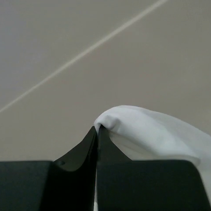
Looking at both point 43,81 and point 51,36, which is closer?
point 51,36

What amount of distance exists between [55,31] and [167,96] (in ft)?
1.118

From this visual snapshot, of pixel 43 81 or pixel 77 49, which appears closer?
pixel 77 49

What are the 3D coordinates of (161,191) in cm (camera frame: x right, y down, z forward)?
(1.0, 1.5, 3.0)

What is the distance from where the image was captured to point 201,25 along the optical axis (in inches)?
15.03

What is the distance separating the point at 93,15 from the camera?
400 mm

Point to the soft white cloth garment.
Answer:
[151,132]

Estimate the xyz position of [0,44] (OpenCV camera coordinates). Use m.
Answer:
(-0.278, -0.160, 0.454)

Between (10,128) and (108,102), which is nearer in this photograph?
(108,102)

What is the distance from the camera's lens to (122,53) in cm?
43.2

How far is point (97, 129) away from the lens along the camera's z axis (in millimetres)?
138

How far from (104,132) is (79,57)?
363mm

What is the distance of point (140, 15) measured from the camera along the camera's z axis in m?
0.387

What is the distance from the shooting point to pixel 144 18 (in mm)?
386

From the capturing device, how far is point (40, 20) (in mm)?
414

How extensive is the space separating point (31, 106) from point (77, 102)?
15.4 cm

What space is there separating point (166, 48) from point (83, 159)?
405 mm

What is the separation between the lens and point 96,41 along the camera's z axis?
1.407 feet
